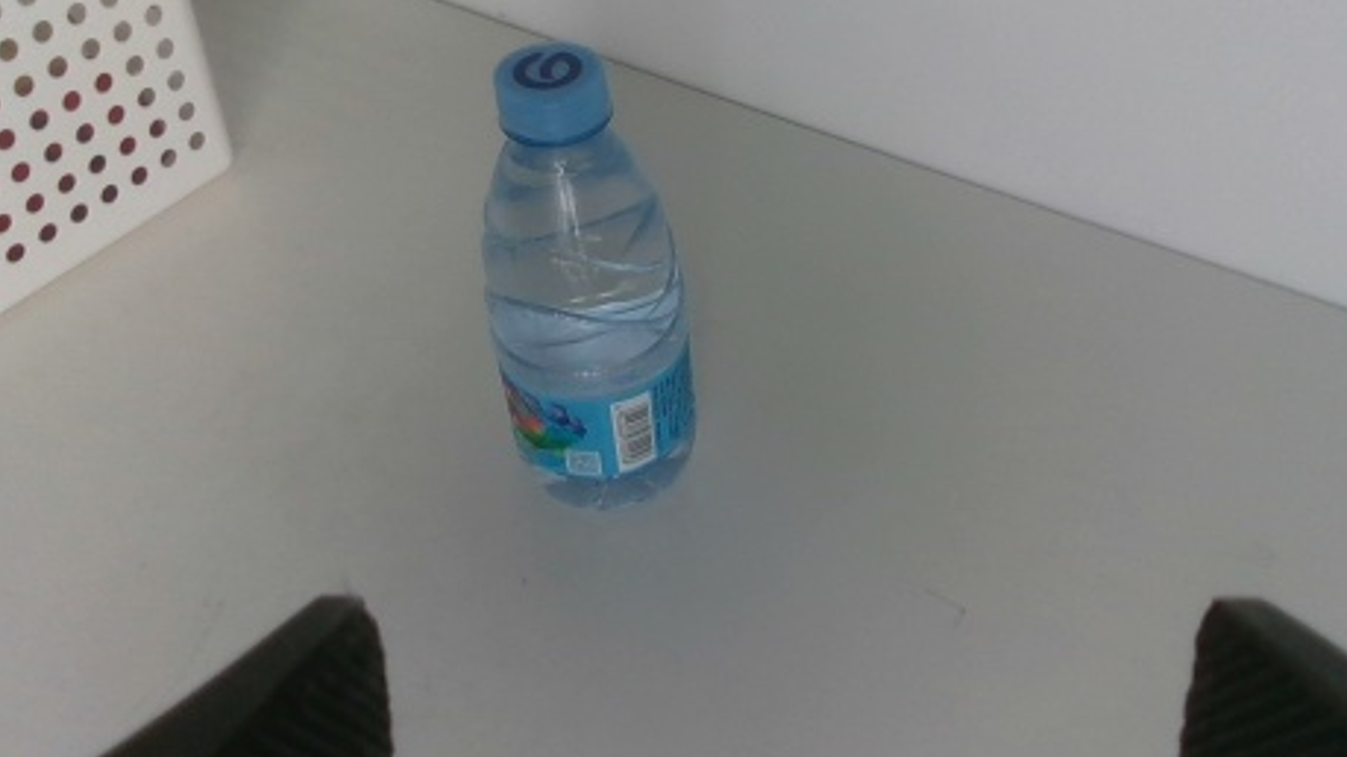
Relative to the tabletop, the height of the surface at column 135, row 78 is 7.5cm.
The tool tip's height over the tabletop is 25.6cm.
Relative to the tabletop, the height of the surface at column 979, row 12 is 9.4cm.
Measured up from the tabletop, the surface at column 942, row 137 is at 2.8cm.
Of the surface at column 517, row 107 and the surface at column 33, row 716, the surface at column 33, row 716 is lower.
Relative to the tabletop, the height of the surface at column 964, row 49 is 7.5cm.
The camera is 36.0cm above the tabletop.
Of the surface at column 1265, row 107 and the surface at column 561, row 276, the surface at column 561, row 276 is higher.
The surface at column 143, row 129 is 5.1cm above the tabletop.
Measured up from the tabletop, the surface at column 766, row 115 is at 0.0cm.
